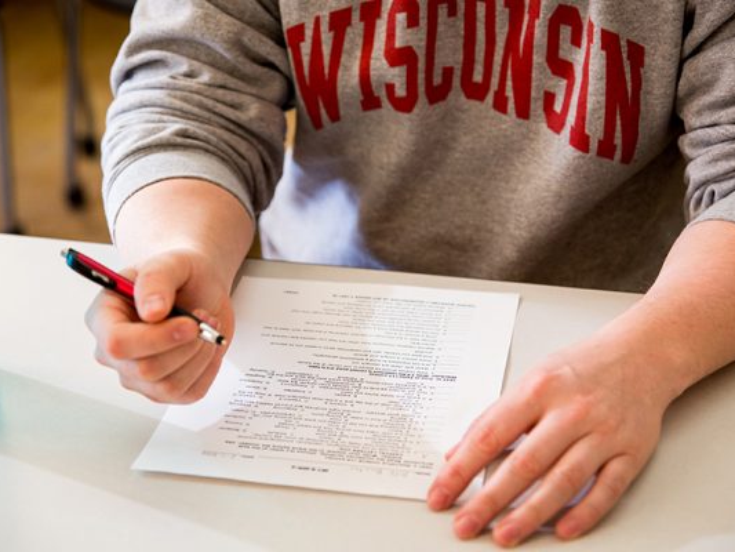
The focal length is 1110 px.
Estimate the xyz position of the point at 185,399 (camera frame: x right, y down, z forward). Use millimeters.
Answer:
(-121, 82, 736)

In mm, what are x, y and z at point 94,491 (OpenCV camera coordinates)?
(-170, 135, 692)

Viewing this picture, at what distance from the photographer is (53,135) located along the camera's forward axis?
2.78 meters

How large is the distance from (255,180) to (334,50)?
137mm

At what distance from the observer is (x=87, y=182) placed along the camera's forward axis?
8.56 ft

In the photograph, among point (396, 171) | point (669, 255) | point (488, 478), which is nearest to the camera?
point (488, 478)

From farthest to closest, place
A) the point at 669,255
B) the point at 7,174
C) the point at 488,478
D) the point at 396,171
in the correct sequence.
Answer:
the point at 7,174, the point at 396,171, the point at 669,255, the point at 488,478

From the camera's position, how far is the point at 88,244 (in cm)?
95

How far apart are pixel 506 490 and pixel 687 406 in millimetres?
171

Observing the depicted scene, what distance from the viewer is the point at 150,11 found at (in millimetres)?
1015

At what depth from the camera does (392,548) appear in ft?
2.10

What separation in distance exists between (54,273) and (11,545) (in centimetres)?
32

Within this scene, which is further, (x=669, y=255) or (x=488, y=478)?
(x=669, y=255)

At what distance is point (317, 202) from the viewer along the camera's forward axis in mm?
1160

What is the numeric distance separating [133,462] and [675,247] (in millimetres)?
446

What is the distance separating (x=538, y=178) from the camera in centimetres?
104

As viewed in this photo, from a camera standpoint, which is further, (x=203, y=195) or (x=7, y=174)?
(x=7, y=174)

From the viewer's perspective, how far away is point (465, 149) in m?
1.06

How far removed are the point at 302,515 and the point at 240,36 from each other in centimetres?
48

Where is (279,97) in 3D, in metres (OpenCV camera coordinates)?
(-0.08, -0.17, 1.04)

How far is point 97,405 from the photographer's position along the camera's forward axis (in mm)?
773

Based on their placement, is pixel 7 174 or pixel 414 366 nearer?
pixel 414 366

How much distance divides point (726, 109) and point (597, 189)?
0.15 meters
